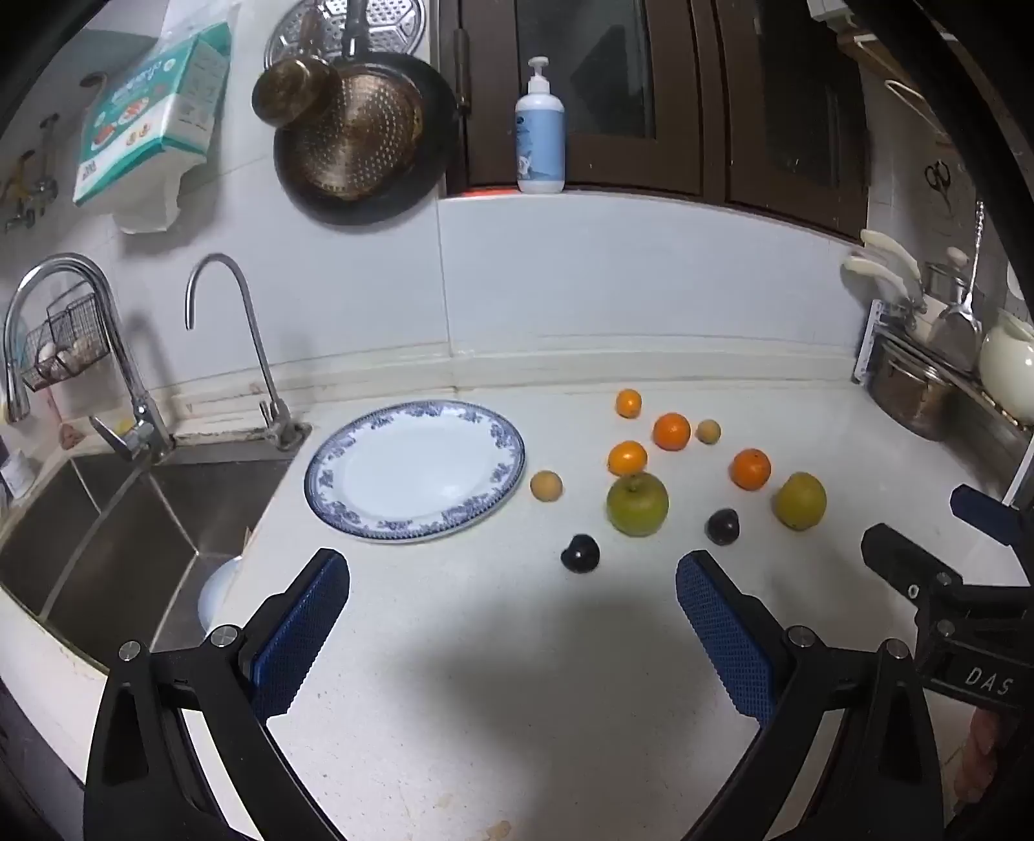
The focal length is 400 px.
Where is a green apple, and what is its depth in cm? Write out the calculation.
Position in the image: (637, 501)
Edge pixels: (637, 473), (637, 536)
Size in pixels = 536 − 473 = 63 px
Physical size ≈ 4.8 cm
Depth = focal length × physical size ÷ size in pixels = 400 × 4.8 ÷ 63 = 30.5 cm
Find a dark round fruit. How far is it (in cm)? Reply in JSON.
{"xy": [580, 556], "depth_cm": 26.7}
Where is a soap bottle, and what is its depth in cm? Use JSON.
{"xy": [540, 112], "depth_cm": 34.6}
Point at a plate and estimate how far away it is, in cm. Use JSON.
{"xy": [411, 471], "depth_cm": 37.8}
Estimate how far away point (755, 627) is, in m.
0.065
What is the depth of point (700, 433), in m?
0.398
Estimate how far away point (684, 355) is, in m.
0.512
